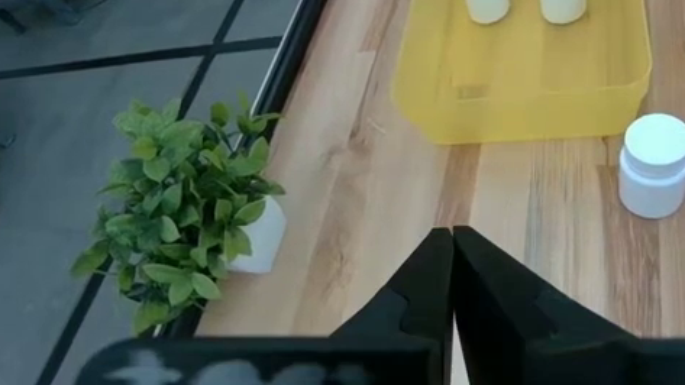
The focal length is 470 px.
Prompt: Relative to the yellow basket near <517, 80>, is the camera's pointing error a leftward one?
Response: yes

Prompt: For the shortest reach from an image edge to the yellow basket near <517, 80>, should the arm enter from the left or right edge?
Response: right

